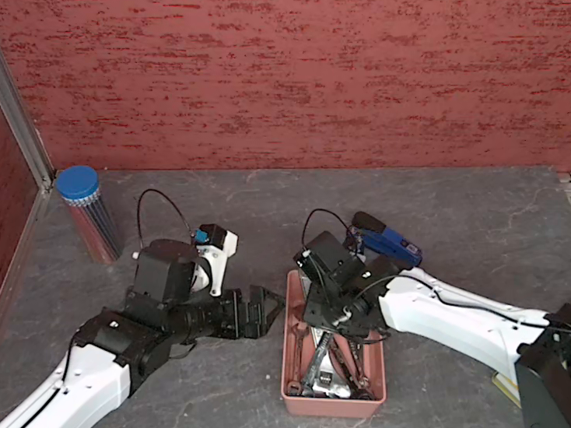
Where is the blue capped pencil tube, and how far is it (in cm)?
(78, 187), 93.7 cm
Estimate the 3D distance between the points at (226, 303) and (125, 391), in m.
0.19
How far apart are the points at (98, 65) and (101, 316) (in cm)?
62.9
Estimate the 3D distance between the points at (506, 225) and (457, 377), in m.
0.37
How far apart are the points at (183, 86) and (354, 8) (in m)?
0.35
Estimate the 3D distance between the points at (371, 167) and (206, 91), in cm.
40.0
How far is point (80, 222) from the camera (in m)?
0.98
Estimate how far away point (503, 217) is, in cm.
116.7
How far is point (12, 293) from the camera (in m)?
1.09
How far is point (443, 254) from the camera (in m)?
1.10
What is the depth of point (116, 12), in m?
0.97
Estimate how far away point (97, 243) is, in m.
1.04
